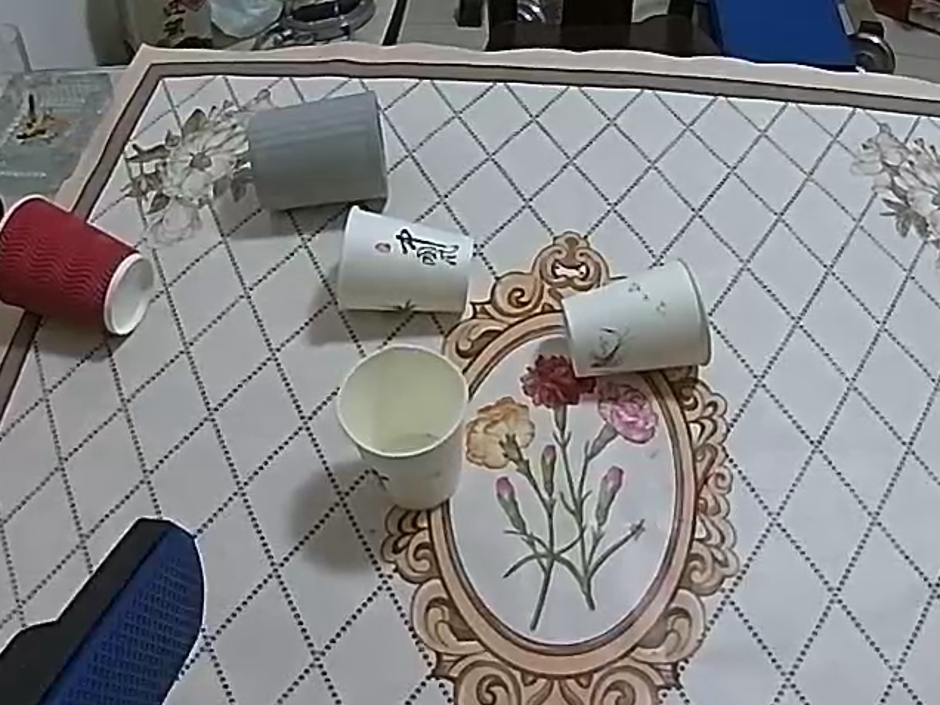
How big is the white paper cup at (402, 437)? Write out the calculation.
Real size ≈ 9.8 cm
Edges: (402, 346), (402, 507)
Size in pixels = 507 - 346 = 161 px
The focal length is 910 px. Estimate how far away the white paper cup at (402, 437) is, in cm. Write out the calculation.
Depth = focal length × real size / size in pixels = 910 × 9.8 / 161 = 55.4 cm
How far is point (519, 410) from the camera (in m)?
0.609
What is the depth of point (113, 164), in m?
0.749
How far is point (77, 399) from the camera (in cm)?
58.7
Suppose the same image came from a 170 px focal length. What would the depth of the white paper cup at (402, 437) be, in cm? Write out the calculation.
Depth = focal length × real size / size in pixels = 170 × 9.8 / 161 = 10.3 cm
